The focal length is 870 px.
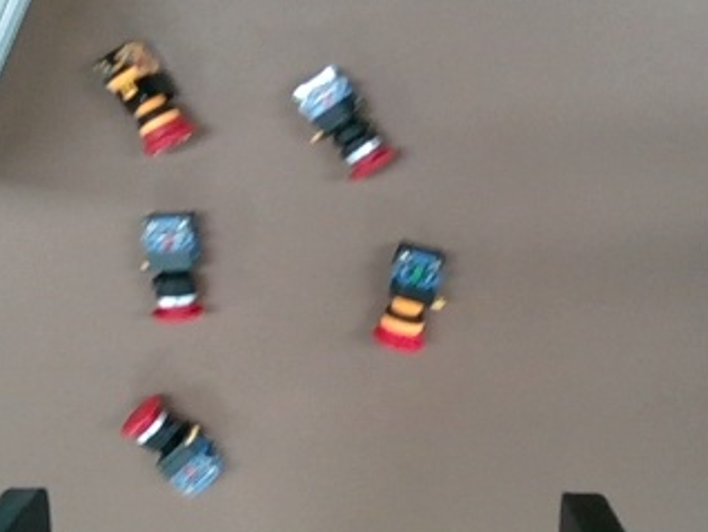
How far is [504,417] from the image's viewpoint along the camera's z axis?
2.235 feet

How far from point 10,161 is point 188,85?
147 mm

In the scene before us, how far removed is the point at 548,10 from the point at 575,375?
0.906 ft

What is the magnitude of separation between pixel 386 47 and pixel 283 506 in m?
0.371

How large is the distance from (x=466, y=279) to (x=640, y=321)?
13.7cm

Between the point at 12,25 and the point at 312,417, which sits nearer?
the point at 12,25

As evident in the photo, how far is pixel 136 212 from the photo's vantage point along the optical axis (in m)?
0.647

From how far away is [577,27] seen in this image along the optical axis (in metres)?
0.602

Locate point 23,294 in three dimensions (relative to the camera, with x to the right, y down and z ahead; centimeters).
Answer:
(-25.5, 2.2, 66.7)

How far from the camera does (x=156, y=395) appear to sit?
2.248ft

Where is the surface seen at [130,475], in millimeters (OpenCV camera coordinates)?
(-180, 167, 704)

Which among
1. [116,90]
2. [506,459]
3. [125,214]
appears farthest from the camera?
[506,459]

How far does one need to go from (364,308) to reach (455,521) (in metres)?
0.194

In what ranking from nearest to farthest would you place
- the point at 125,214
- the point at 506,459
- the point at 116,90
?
the point at 116,90 < the point at 125,214 < the point at 506,459

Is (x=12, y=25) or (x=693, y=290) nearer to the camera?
(x=12, y=25)

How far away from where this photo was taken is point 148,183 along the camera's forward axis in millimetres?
641

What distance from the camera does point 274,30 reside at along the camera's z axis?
0.608m

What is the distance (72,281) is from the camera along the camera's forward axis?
66.3 centimetres

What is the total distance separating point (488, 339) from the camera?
665mm

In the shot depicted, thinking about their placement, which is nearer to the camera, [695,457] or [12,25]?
[12,25]

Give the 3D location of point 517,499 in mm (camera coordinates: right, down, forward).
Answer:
(131, 186, 700)

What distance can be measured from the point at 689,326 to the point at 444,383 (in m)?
0.192

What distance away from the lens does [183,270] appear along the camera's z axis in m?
0.636
